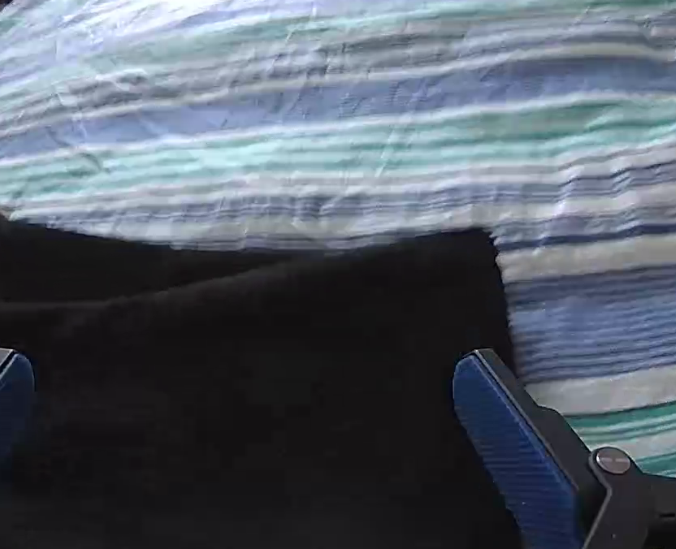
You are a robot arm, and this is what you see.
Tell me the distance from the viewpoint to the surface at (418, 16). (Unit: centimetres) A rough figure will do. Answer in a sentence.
Its depth is about 42 cm.
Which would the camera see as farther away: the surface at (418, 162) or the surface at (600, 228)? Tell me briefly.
The surface at (418, 162).
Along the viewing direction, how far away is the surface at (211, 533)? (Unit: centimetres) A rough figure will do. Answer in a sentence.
I'd say 15 cm.
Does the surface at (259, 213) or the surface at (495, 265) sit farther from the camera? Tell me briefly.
Looks like the surface at (259, 213).
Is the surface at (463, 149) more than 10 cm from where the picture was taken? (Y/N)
Y
